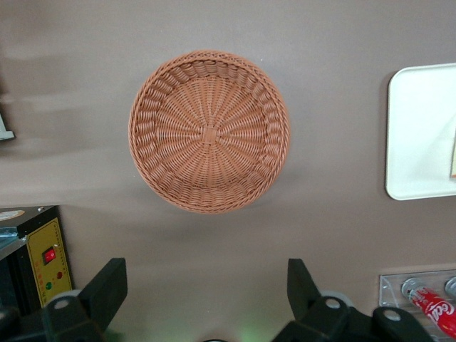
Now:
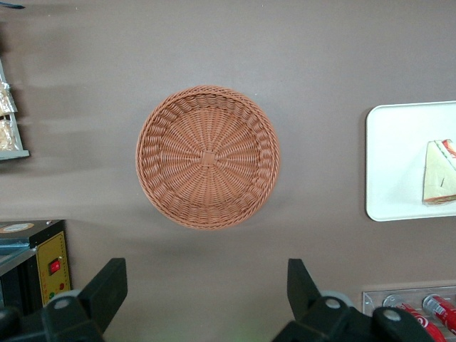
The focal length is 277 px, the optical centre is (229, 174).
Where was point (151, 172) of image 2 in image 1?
[147, 152]
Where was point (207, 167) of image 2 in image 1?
[209, 144]
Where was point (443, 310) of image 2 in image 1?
out of view
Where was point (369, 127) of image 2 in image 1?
[392, 94]
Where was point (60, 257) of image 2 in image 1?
[55, 245]
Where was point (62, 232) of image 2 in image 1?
[56, 219]
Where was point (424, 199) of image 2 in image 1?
[452, 175]
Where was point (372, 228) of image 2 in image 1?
[392, 207]
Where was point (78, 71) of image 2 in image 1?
[59, 39]
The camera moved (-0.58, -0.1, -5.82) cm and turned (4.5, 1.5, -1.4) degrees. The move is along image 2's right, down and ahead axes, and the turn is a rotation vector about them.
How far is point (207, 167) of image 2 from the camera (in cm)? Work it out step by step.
In image 1: (209, 144)
Lens distortion: small
Corrected for the turn = (209, 144) rotated by (-4.5, -1.5, 1.4) degrees = (202, 165)
Shift in x = 202 - 207 = -5 px, too small to triangulate
Depth by eye ≈ 60.9 cm
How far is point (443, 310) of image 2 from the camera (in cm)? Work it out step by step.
In image 1: out of view, so can't triangulate
Depth by eye ≈ 64.2 cm
